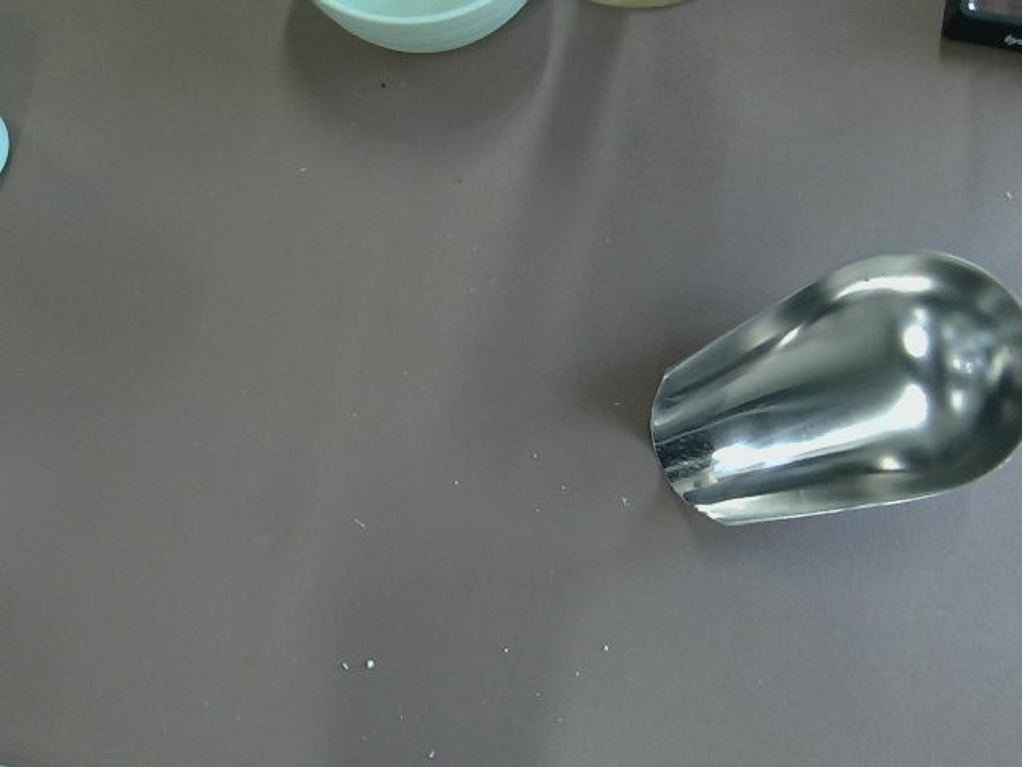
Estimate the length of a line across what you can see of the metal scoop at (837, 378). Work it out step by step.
Physical size ≈ 9.6 cm
Opposite edges: (823, 277), (855, 508)
Size in the image = √((855 − 823)² + (508 − 277)²) = 233 px
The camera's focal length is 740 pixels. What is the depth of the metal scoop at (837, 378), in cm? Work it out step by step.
Depth = focal length × physical size ÷ size in the image = 740 × 9.6 ÷ 233 = 30.5 cm
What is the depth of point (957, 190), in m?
0.34
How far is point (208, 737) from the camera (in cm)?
32.2
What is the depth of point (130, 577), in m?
0.34
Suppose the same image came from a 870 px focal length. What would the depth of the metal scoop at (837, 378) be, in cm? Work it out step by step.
Depth = focal length × physical size ÷ size in the image = 870 × 9.6 ÷ 233 = 35.8 cm
